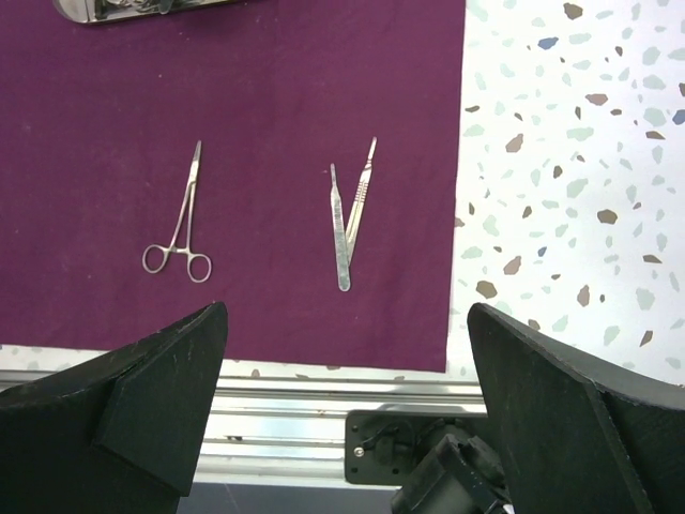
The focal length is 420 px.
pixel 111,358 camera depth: 94 millimetres
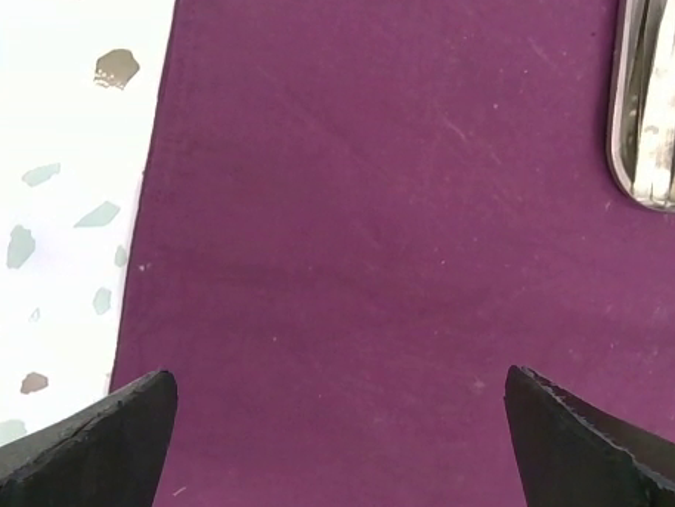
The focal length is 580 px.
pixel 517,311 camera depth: 275 millimetres
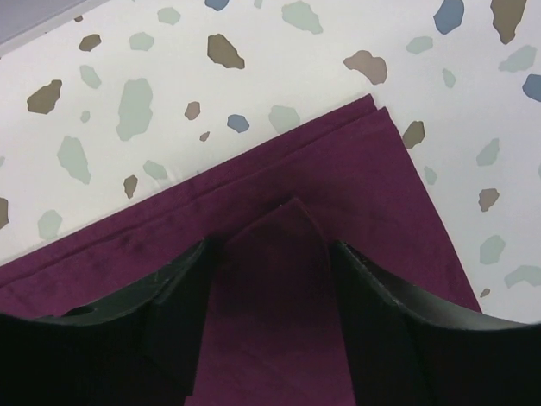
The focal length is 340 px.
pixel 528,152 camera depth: 148 millimetres
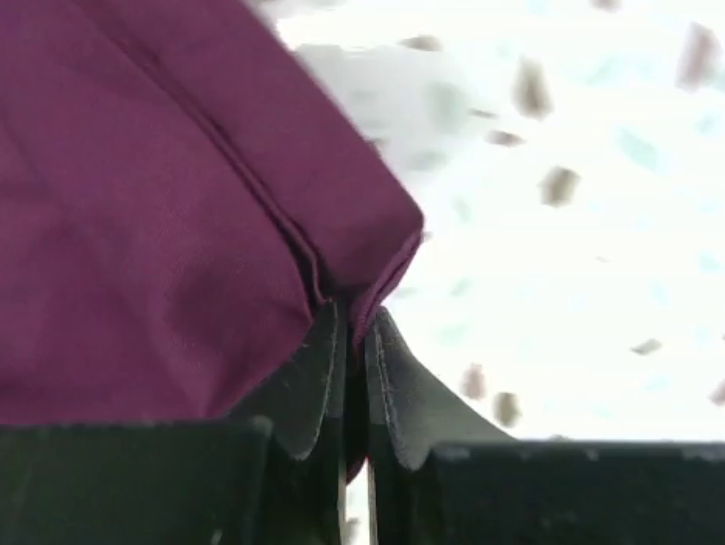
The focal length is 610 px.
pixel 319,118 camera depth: 180 millimetres
